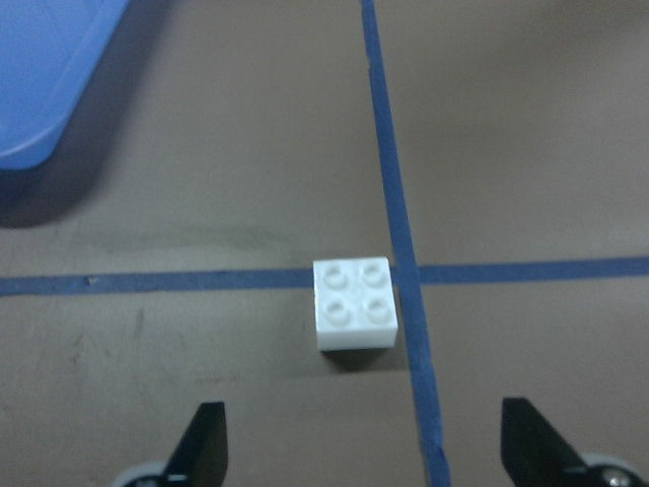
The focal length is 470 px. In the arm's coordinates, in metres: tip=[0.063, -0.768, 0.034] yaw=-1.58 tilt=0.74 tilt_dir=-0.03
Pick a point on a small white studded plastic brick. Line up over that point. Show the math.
Small white studded plastic brick: pixel (355, 298)
Going straight down, the gripper lands at: (357, 432)
Error right in the image ≈ 0.001 m
Error up in the image ≈ 0.045 m
Image right, in the arm's axes = (cos(yaw), sin(yaw)) = (cos(-1.58), sin(-1.58)) = (-0.009, -1.000)
Image up, in the arm's axes = (-sin(yaw), cos(yaw)) = (1.000, -0.009)
Move = error right · image right + error up · image up = 0.001 · (-0.009, -1.000) + 0.045 · (1.000, -0.009) = (0.045, -0.001) m
Target = tip + move = (0.063, -0.768) + (0.045, -0.001) = (0.108, -0.769) m
Length of the move = √(0.045² + (-0.001)²) = 0.045 m
Lined up before moving (within 0.02 m)? 0.045 ≥ 0.02, so no
